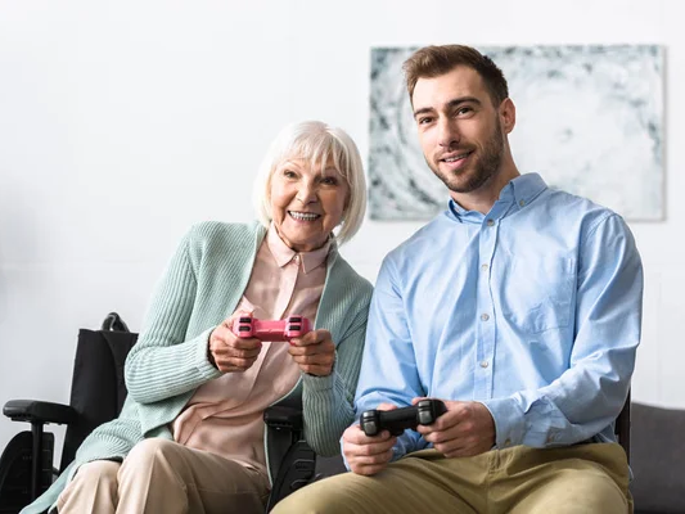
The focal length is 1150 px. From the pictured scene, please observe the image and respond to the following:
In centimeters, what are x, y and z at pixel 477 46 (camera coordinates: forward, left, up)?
(377, -44, 69)

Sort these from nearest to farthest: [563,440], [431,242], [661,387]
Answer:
[563,440] → [431,242] → [661,387]

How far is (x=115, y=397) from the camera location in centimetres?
305

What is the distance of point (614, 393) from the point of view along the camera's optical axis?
204 cm

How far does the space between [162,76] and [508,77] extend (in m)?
1.20

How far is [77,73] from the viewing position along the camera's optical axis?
159 inches

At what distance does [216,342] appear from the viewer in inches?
88.6

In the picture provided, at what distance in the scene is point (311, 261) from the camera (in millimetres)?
2550

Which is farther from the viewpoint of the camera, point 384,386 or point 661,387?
point 661,387

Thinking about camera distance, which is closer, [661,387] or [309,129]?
[309,129]

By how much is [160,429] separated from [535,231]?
88 centimetres

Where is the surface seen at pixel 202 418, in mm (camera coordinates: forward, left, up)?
(2423, 297, -342)

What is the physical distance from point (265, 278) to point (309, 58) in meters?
1.55

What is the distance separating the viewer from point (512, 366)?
215cm

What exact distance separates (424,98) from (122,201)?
1.86 m

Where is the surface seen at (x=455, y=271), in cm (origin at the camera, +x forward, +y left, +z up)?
(229, -23, -3)

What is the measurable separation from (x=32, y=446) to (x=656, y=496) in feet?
5.73

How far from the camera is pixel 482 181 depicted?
2.34 metres

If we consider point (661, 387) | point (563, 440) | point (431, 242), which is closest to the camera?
point (563, 440)

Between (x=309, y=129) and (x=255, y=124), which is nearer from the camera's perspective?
(x=309, y=129)

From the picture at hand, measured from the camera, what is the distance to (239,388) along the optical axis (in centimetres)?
244

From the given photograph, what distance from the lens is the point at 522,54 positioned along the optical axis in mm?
3749

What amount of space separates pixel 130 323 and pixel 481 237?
74.7 inches
